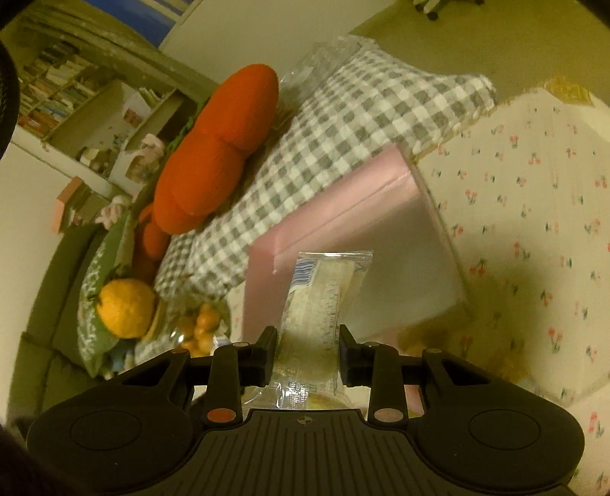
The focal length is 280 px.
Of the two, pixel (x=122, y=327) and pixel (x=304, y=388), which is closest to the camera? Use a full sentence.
Between pixel (x=122, y=327) and pixel (x=304, y=388), the lens is nearest to pixel (x=304, y=388).
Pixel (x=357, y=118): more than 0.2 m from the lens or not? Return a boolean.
true
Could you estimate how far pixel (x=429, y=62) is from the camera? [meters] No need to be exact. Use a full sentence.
Seen from the camera, pixel (x=429, y=62) lies at a depth of 0.94 m.
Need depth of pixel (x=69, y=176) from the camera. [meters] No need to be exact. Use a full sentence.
The camera depth at pixel (x=69, y=176) is 1.11 m.
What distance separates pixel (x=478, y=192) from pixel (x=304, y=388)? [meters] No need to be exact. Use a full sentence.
The 3D distance between pixel (x=478, y=192) and pixel (x=304, y=388) comes to 0.24 m.
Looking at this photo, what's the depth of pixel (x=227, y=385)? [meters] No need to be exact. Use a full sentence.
Looking through the camera, pixel (x=227, y=385) is about 0.07 m away.
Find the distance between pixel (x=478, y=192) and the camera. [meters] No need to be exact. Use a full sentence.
From where the picture was taken, pixel (x=478, y=192) is about 0.24 m away.
